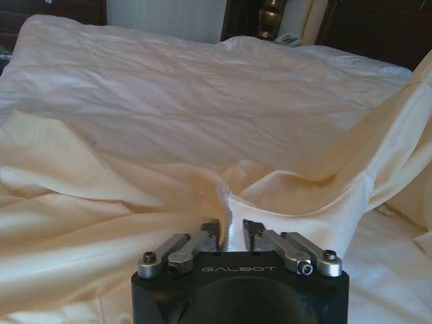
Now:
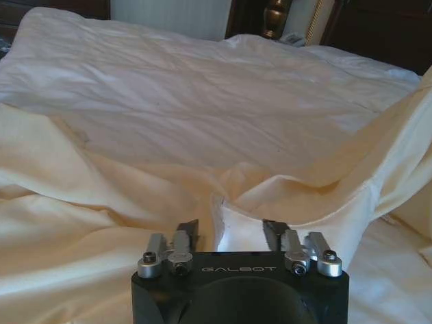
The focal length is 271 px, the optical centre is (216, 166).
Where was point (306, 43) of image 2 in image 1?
[301, 43]
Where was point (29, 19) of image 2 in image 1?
[28, 27]
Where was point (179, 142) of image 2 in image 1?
[181, 142]
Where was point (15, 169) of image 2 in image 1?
[32, 170]
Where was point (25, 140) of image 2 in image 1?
[40, 142]
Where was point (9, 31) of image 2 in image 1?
[9, 38]
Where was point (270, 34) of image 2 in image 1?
[265, 35]
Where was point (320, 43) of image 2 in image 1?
[315, 43]
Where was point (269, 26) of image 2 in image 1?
[264, 27]
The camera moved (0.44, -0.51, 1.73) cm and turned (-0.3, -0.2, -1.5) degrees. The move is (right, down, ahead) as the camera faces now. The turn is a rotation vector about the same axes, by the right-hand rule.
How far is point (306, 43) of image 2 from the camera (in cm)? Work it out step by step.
In image 1: (301, 43)
Lens distortion: small
With the camera's turn undone = (301, 43) rotated by (0.3, 0.2, 1.5) degrees = (305, 43)
Disparity in x = 305 - 306 = -1 px, too small to triangulate
Depth by eye ≈ 246.8 cm
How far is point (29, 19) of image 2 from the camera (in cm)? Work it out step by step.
In image 1: (28, 27)
Lens distortion: small
With the camera's turn undone = (28, 27) rotated by (0.3, 0.2, 1.5) degrees = (33, 21)
Disparity in x = 33 - 29 = 4 px, too small to triangulate
Depth by eye ≈ 106.1 cm
